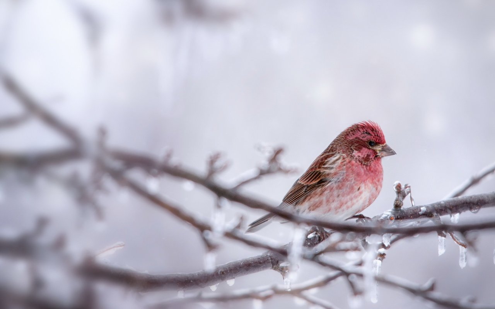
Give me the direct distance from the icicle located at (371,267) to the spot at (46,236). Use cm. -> 20.9 cm
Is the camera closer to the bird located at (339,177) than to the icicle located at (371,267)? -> no
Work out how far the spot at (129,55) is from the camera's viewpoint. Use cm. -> 49.2 cm
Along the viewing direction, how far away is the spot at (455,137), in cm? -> 64.7 cm
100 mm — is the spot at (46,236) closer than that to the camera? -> no
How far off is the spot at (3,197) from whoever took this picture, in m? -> 0.342 m
